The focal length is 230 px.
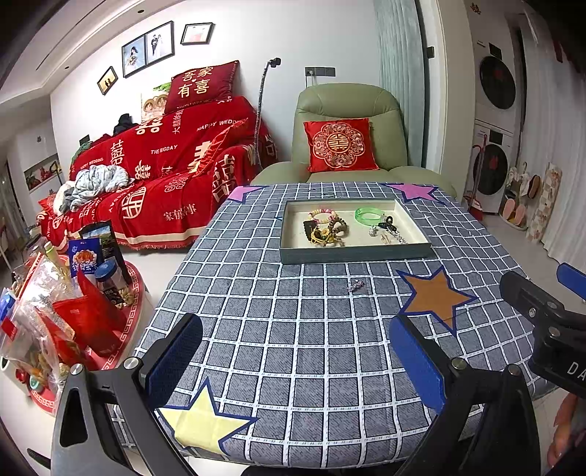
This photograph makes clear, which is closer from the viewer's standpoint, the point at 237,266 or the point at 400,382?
the point at 400,382

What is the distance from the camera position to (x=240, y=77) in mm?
1488

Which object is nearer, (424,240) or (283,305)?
(283,305)

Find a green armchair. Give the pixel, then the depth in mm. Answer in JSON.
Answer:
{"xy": [348, 110], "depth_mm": 1278}

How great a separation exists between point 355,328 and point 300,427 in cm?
15.1

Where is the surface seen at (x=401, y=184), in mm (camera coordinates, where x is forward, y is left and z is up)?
(726, -381, 237)

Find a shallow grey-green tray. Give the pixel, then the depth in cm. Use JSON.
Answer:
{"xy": [352, 253], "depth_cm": 39.2}

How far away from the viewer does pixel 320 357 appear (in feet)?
0.853

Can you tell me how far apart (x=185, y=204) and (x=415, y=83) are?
5.537 feet

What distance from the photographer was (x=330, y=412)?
199 millimetres

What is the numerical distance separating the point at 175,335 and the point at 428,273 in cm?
40.4

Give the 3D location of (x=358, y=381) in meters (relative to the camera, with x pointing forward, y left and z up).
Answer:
(0.226, -0.074, -0.154)

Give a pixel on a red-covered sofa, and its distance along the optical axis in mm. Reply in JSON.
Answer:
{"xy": [165, 165], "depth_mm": 1597}

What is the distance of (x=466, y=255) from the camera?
0.390m

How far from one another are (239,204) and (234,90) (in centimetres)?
158.5

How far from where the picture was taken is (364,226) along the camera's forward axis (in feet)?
1.637

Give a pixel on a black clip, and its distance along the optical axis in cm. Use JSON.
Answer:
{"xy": [387, 223], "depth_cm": 47.3}

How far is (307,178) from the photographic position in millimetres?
1158

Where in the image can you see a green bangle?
(369, 216)

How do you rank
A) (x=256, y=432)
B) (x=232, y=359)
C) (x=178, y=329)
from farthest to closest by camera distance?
1. (x=232, y=359)
2. (x=256, y=432)
3. (x=178, y=329)

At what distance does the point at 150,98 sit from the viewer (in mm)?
1447

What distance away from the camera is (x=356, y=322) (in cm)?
29.8
